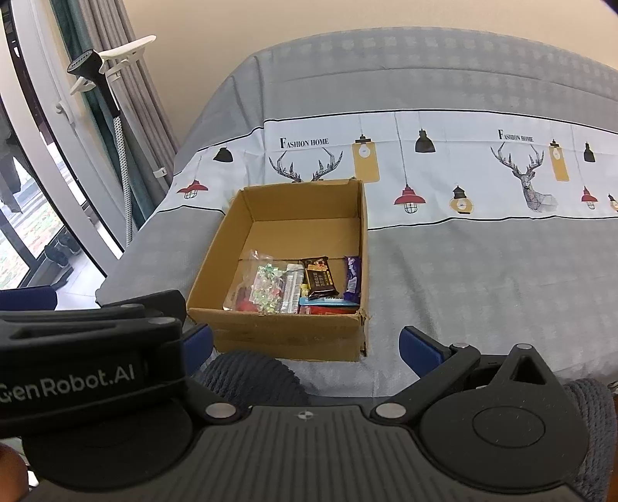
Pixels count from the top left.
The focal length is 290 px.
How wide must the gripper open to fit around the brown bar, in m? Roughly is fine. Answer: The brown bar is roughly 0.05 m across.
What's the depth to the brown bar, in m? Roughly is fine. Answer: Looking through the camera, the brown bar is about 0.53 m away.
